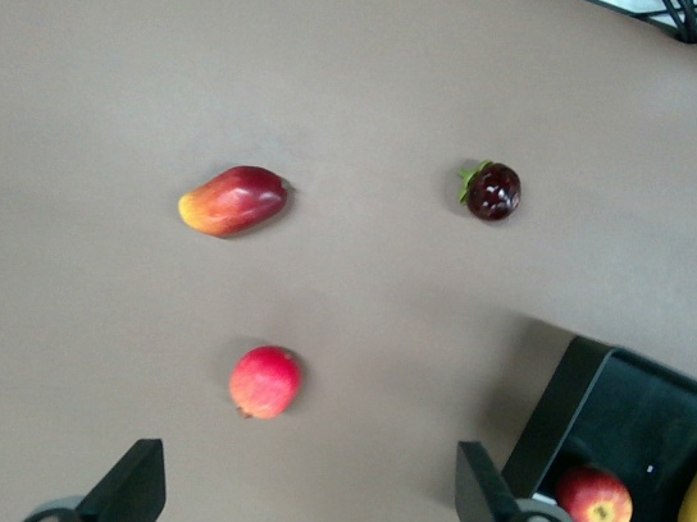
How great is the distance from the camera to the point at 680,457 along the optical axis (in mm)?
571

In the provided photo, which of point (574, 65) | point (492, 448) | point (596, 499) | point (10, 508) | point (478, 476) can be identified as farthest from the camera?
point (10, 508)

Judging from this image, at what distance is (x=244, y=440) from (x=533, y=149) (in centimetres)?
48.6

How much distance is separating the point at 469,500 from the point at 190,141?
54.3 centimetres

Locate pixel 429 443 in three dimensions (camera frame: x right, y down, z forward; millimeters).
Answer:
(98, 220, 590)

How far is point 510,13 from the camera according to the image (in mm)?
551

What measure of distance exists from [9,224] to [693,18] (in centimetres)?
81.3

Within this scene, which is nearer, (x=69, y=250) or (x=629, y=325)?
(x=629, y=325)

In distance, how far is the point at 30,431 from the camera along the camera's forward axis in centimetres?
62.7

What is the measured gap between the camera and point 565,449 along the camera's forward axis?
22.84 inches

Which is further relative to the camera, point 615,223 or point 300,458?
point 300,458

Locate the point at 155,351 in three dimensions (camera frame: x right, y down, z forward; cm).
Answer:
(-23.9, 11.2, 60.6)

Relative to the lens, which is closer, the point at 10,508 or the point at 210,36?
the point at 210,36

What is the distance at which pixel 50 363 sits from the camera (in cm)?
61.8

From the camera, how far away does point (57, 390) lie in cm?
62.0

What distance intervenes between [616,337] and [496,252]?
16.9cm

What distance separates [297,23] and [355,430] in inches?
18.88

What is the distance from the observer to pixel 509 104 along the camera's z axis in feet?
1.827

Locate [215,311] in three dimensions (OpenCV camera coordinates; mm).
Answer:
(-161, 61, 597)

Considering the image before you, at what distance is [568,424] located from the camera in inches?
18.90

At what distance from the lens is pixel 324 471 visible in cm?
60.2

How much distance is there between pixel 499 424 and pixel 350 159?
0.357 metres

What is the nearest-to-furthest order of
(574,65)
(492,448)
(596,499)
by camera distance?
(596,499)
(574,65)
(492,448)
